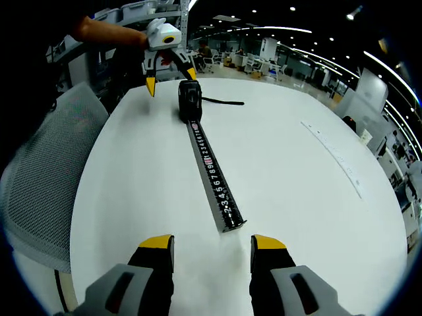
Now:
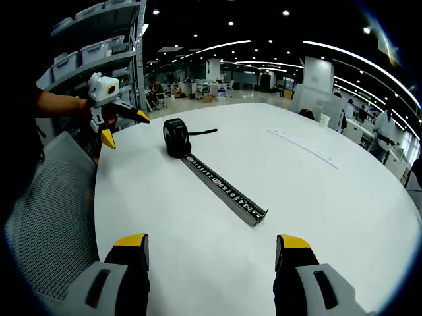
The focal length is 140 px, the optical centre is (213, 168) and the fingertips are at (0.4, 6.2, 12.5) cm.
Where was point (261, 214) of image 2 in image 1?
[237, 222]
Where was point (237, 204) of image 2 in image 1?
[215, 197]
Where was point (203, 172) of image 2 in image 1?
[199, 145]
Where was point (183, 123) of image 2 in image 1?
[199, 86]
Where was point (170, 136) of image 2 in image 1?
[182, 98]
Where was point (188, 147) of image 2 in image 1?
[198, 114]
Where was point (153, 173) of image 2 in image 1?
[153, 133]
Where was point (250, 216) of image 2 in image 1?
[223, 218]
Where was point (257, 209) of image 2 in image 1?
[235, 214]
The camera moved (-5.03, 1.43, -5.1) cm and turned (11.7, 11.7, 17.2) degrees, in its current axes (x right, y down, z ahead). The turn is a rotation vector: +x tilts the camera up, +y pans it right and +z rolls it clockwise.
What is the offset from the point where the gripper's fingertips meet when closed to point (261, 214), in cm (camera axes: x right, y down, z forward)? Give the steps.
Same point in image 1: (237, 222)
Lens distortion: small
With the camera's turn undone = (237, 222) rotated by (-11.7, -11.7, -17.2) degrees = (230, 249)
Disparity in y = 249 - 214 = 35 px
Pixels from centre = 249 - 168 = 81 px
Depth = (focal length × move down - pixels from centre × move ahead) / disparity = (140 × 1.43 - 81 × (-5.1)) / 35 = (200.2 - (-413.1)) / 35 = 613.3 / 35 = 17.5 cm
Right of the camera ≈ 6.6 cm
Down from the camera ≈ 6.4 cm
From the fingertips = (right, down, depth) - fingertips = (6.6, 6.4, 17.5) - (0.4, 6.2, 12.5) = (6.2, 0.2, 5.0) cm
Between the fingers? no
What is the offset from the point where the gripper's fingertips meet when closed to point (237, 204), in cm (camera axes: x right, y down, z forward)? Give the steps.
Same point in image 1: (215, 197)
Lens distortion: small
With the camera's turn undone = (215, 197) rotated by (-11.7, -11.7, -17.2) degrees = (199, 231)
Disparity in x = 199 - 237 = -38 px
Pixels from centre = 199 - 213 = -14 px
Depth = (focal length × move right - pixels from centre × move ahead) / disparity = (140 × (-5.03) - (-14) × (-5.1)) / (-38) = (-704.2 - 71.4) / (-38) = -775.6 / (-38) = 20.4 cm
Right of the camera ≈ 3.7 cm
Down from the camera ≈ 5.5 cm
From the fingertips = (right, down, depth) - fingertips = (3.7, 5.5, 20.4) - (0.4, 6.2, 12.5) = (3.3, -0.7, 7.9) cm
Between the fingers? no
